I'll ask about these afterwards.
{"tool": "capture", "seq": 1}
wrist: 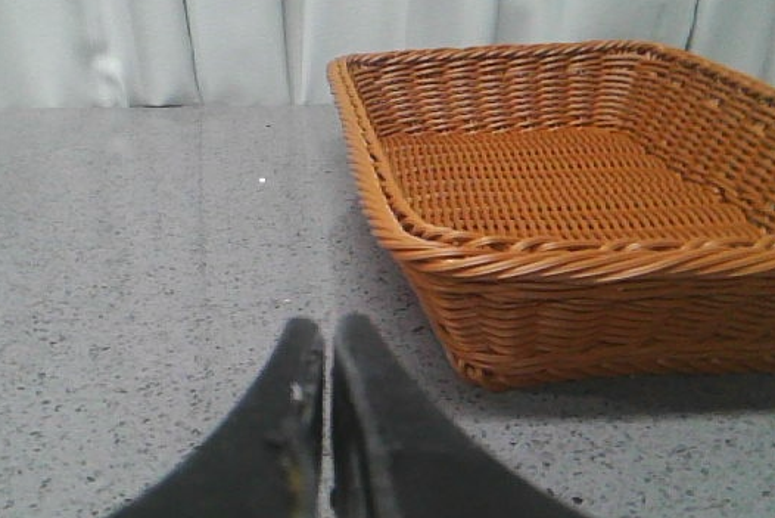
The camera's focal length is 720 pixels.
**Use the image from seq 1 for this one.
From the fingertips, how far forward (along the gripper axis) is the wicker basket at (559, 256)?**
roughly 9.6 centimeters

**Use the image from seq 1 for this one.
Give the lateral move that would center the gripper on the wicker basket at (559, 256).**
7.1 centimeters right

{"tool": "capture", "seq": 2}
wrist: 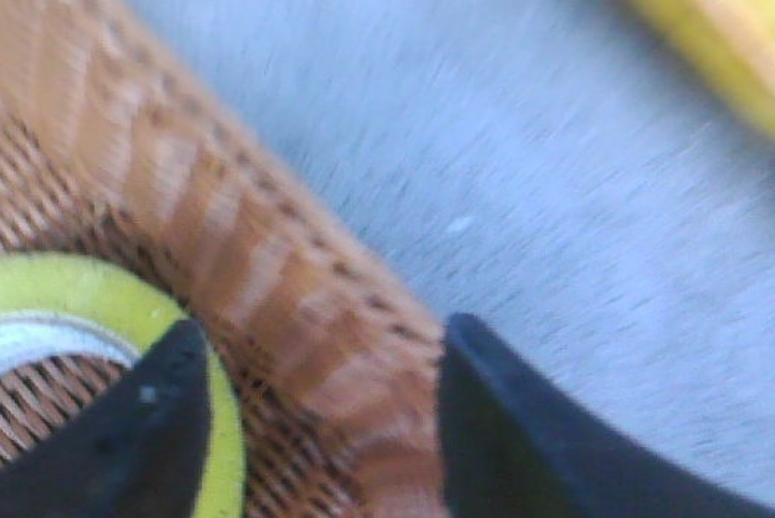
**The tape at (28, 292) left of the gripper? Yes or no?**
yes

